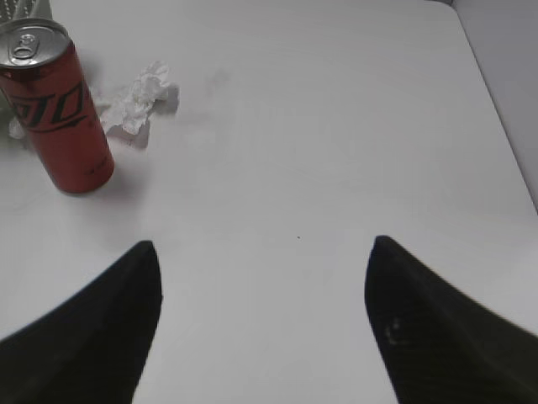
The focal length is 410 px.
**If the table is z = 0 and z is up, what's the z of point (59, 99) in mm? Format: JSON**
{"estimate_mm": 103}

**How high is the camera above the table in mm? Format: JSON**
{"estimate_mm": 306}

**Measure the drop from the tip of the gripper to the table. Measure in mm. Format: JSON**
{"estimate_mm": 195}

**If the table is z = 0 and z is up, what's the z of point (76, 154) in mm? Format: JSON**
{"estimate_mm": 48}

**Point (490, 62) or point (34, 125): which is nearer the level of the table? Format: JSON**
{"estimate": "point (490, 62)"}

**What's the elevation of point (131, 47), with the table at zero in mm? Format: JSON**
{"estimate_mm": 0}

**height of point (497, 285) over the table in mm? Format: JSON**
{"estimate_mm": 0}

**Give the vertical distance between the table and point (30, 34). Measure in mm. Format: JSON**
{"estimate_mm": 139}

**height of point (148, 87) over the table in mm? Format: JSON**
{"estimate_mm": 27}

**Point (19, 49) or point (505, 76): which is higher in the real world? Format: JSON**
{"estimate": "point (19, 49)"}

